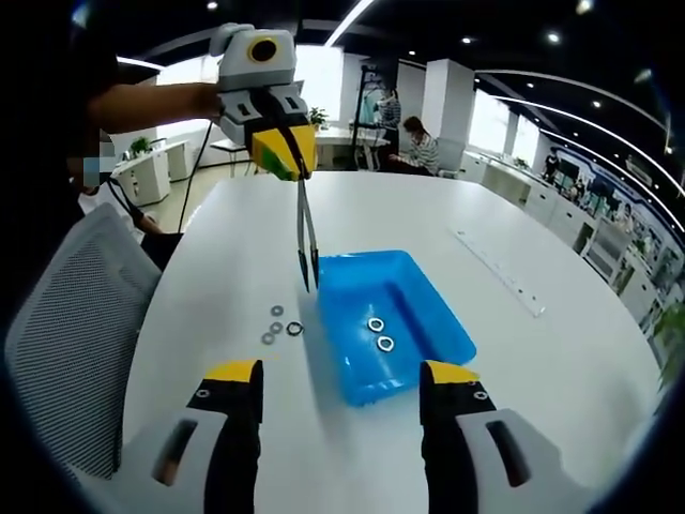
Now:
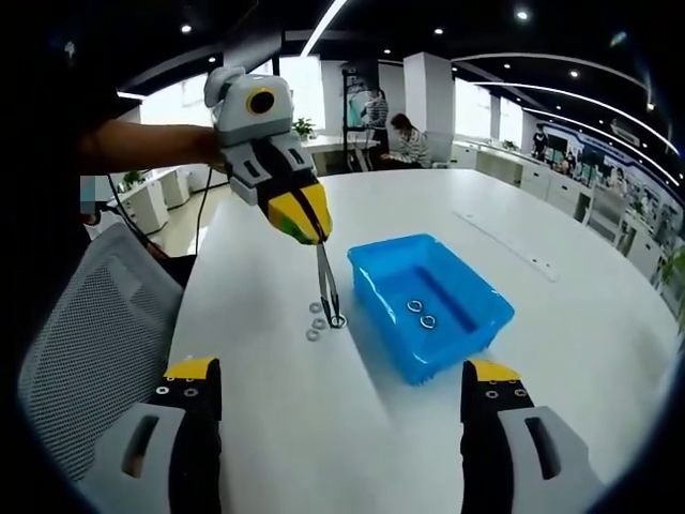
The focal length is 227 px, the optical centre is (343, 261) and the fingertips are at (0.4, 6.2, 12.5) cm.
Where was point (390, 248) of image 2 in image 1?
[363, 262]
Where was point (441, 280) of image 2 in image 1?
[410, 301]
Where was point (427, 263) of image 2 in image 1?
[400, 281]
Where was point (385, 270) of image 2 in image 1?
[354, 283]
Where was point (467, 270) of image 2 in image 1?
[436, 297]
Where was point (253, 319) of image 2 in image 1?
[216, 314]
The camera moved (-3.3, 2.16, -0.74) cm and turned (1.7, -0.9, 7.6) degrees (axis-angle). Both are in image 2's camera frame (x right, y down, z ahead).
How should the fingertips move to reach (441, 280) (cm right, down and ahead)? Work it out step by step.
Same point in image 1: (410, 301)
Lens distortion: too large to triangulate
Estimated depth ≈ 27.7 cm
Right of the camera ≈ 12.8 cm
Down from the camera ≈ 2.4 cm
Offset = (right, down, depth) − fingertips = (12.8, 2.4, 27.7) − (0.4, 6.2, 12.5) = (12.4, -3.8, 15.2) cm
Between the fingers? no
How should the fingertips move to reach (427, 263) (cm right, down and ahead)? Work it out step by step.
Same point in image 1: (400, 281)
Lens distortion: too large to triangulate
Estimated depth ≈ 30.4 cm
Right of the camera ≈ 11.8 cm
Down from the camera ≈ 0.3 cm
Offset = (right, down, depth) − fingertips = (11.8, 0.3, 30.4) − (0.4, 6.2, 12.5) = (11.4, -5.9, 17.9) cm
Between the fingers? no
